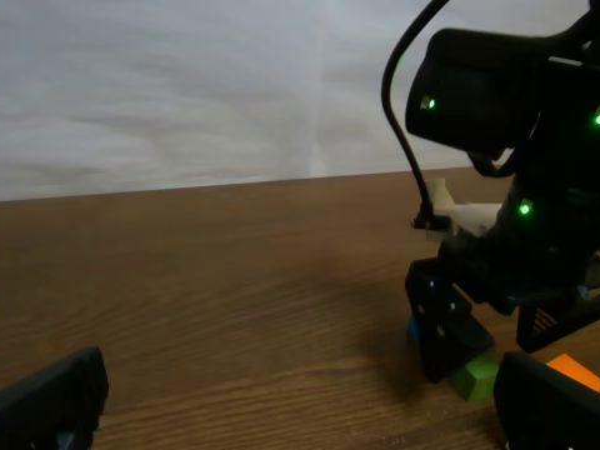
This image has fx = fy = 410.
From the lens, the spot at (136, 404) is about 292 mm away.
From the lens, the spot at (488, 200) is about 652 mm away.
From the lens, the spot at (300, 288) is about 423 mm away.
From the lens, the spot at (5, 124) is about 514 mm away.
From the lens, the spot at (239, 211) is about 568 mm away.
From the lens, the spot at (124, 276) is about 423 mm away.
